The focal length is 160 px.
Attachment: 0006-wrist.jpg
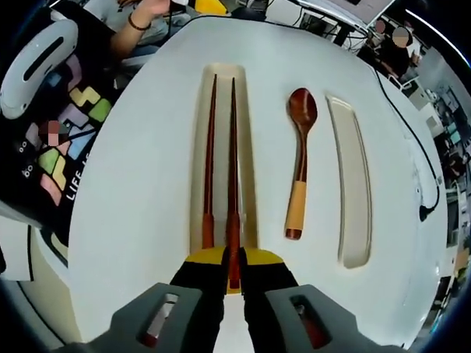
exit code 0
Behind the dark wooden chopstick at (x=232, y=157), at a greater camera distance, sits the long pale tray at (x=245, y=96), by three centimetres.
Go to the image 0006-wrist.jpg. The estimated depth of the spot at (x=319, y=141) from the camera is seventeen centimetres.
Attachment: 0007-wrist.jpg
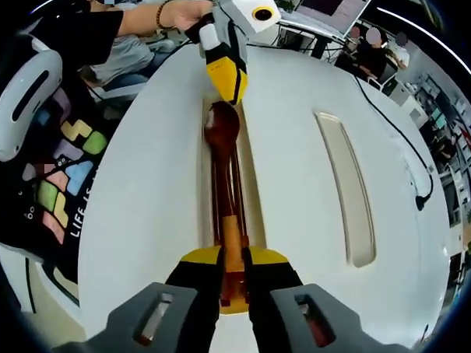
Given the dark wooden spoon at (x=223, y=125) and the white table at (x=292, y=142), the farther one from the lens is the white table.
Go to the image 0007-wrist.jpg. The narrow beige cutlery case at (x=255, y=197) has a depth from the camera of sixteen centimetres.
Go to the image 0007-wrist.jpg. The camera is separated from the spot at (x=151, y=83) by twenty-three centimetres.
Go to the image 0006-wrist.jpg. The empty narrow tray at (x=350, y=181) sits sixteen centimetres from the camera.
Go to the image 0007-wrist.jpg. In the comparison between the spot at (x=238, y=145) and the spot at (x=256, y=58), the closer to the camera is the spot at (x=238, y=145).
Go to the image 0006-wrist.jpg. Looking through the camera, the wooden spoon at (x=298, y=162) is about sixteen centimetres away.
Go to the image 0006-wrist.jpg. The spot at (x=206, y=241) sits twelve centimetres from the camera.
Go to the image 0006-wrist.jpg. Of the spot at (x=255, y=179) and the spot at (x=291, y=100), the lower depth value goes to the spot at (x=255, y=179).
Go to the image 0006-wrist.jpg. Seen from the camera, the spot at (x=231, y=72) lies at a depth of eighteen centimetres.
